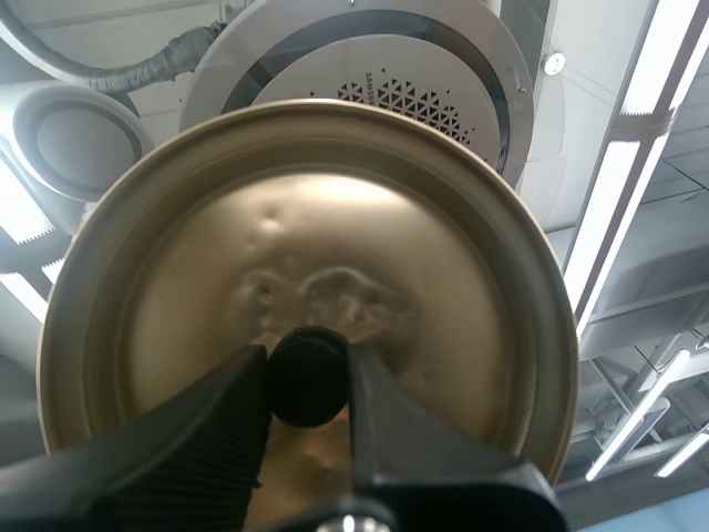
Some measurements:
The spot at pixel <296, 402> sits 12.5cm from the camera.
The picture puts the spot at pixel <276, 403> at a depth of 12.5cm.
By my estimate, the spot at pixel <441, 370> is 15.2cm from the camera.
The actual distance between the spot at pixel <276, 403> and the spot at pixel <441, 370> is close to 5.9cm.
